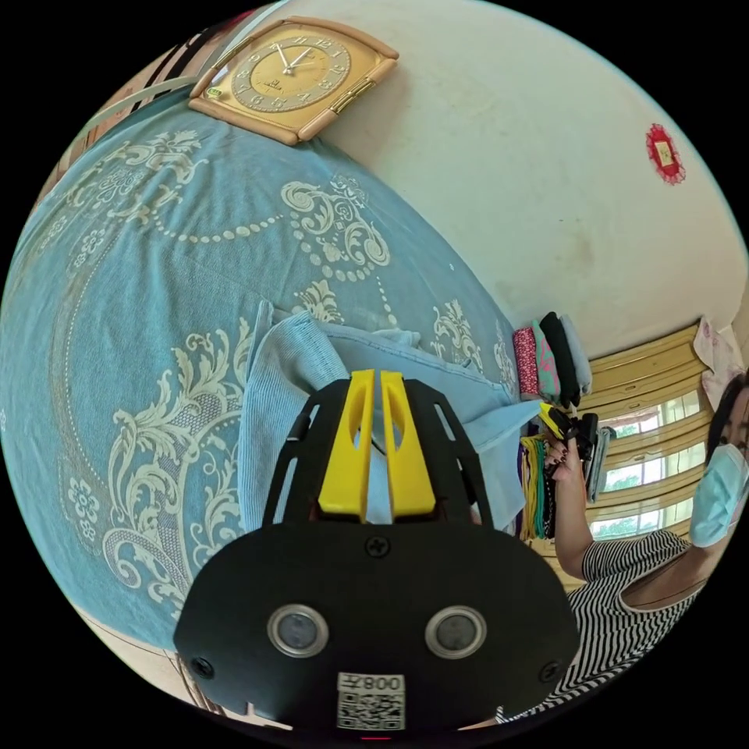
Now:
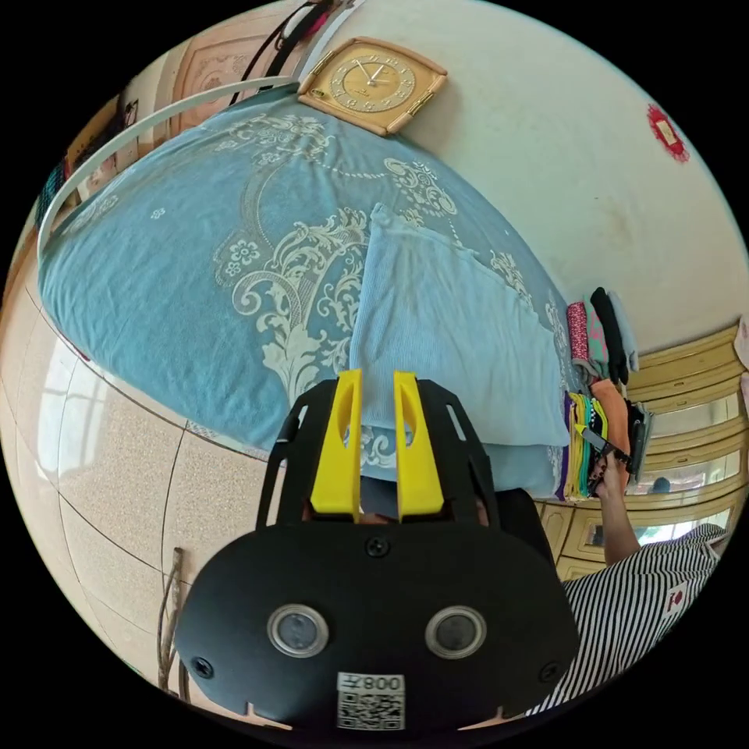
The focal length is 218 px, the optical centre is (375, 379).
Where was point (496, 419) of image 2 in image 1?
hidden
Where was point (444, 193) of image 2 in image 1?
[373, 229]
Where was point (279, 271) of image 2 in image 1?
[130, 524]
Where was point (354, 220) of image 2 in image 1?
[206, 362]
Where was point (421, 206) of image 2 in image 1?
[334, 268]
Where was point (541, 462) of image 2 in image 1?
hidden
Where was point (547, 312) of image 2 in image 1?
[495, 356]
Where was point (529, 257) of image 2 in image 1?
[476, 290]
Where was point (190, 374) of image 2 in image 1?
out of view
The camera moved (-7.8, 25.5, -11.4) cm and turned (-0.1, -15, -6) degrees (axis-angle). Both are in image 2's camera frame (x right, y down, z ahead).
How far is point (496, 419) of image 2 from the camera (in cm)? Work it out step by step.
Same point in image 1: hidden, so can't triangulate
Depth by eye ≈ 40.5 cm
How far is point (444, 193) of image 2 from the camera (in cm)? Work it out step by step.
Same point in image 1: (373, 229)
Lens distortion: too large to triangulate
Depth by eye ≈ 52.0 cm
